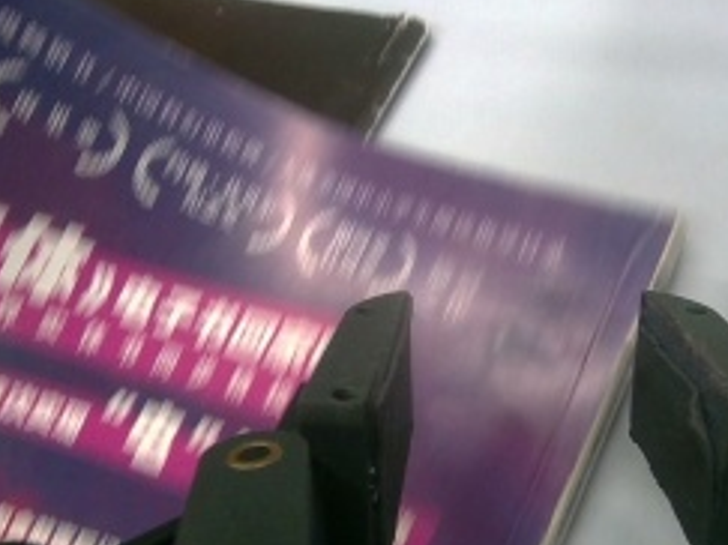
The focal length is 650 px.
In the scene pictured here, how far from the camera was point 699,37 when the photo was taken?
13.9 centimetres

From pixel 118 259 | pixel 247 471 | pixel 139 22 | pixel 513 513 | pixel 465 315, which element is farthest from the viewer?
pixel 139 22

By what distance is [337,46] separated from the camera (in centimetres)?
18.7

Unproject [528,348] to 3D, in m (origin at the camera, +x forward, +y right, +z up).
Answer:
(0.125, 0.033, -0.015)

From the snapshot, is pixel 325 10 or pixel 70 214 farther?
pixel 325 10

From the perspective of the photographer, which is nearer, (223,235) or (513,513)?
(513,513)

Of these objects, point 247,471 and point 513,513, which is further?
point 513,513

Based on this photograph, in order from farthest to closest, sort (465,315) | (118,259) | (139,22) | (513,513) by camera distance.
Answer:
(139,22)
(118,259)
(465,315)
(513,513)

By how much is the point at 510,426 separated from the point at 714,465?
0.06 meters

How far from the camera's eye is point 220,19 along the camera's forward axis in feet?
0.70

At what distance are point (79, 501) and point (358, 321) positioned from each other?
7.4 cm

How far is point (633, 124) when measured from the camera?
13.7cm

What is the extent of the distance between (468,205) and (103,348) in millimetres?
86

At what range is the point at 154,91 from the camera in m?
0.18

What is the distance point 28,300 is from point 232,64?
89mm

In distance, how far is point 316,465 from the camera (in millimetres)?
71

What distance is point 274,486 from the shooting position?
0.208 ft

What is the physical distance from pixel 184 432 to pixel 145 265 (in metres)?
0.04

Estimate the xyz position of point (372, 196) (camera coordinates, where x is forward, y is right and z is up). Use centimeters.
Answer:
(15.1, 0.3, 1.7)

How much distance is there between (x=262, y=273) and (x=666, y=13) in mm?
110

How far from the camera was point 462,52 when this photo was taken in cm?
16.7

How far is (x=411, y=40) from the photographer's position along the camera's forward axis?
0.574 feet

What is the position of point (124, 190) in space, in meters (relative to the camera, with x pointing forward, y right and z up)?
(0.166, -0.056, 0.019)
